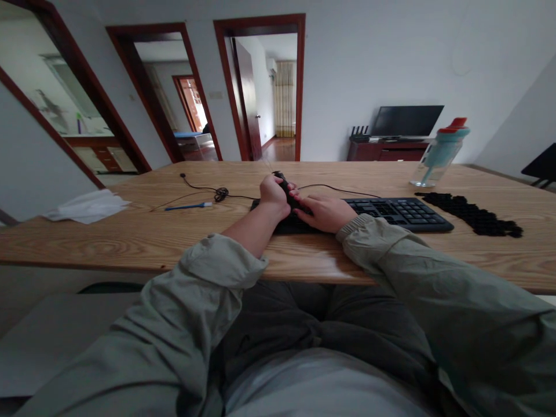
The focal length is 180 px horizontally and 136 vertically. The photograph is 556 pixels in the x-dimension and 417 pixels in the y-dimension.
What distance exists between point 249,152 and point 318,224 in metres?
2.825

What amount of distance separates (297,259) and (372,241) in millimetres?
126

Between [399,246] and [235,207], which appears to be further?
[235,207]

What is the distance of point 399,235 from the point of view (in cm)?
26.0

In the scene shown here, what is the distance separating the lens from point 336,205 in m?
0.323

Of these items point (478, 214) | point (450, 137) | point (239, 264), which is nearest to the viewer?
point (239, 264)

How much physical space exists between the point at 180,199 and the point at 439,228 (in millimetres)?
630

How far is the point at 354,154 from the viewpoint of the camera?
2.189 meters

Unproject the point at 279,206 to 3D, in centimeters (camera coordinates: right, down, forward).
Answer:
(0.2, -0.4, 31.2)

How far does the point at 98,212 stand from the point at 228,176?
387mm

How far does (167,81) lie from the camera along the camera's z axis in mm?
4596

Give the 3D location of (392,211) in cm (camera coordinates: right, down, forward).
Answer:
(26.3, 1.0, 40.0)

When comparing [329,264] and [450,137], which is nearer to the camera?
[329,264]

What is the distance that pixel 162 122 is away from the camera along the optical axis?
2.418 metres

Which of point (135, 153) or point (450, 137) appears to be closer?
point (450, 137)

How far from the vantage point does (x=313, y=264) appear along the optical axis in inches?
11.60

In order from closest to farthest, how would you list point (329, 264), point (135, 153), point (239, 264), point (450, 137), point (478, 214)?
1. point (239, 264)
2. point (329, 264)
3. point (478, 214)
4. point (450, 137)
5. point (135, 153)

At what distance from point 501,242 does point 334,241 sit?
314 mm

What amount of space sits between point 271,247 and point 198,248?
0.137 metres

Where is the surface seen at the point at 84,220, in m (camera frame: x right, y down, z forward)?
(-0.464, 0.036, 0.444)

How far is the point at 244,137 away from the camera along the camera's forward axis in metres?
2.599

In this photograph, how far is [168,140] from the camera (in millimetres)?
2564

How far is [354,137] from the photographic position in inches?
86.24
